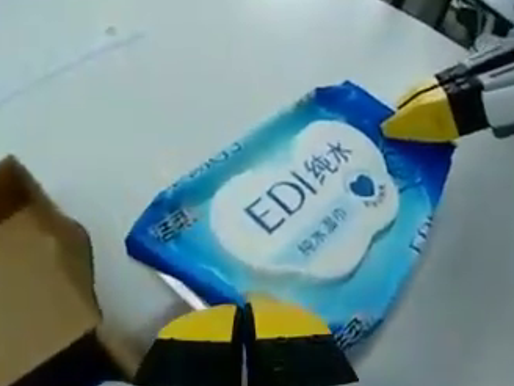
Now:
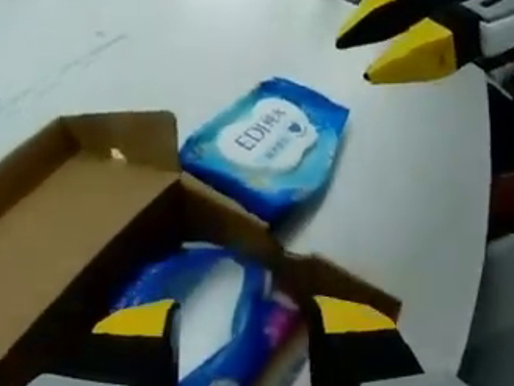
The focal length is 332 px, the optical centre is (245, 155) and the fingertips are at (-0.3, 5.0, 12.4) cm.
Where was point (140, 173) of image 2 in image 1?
[68, 290]
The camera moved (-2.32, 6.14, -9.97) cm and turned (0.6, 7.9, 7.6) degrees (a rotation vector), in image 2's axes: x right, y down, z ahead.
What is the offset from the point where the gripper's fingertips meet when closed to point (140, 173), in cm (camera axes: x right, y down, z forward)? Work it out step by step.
Same point in image 1: (68, 290)
Lens distortion: too large to triangulate
Depth by eye ≈ 21.5 cm
Right of the camera ≈ -7.1 cm
Down from the camera ≈ 1.2 cm
From the fingertips = (right, down, depth) - fingertips = (-7.1, 1.2, 21.5) - (-0.3, 5.0, 12.4) = (-6.8, -3.8, 9.1) cm
Would closing now pinch that exact spot? no
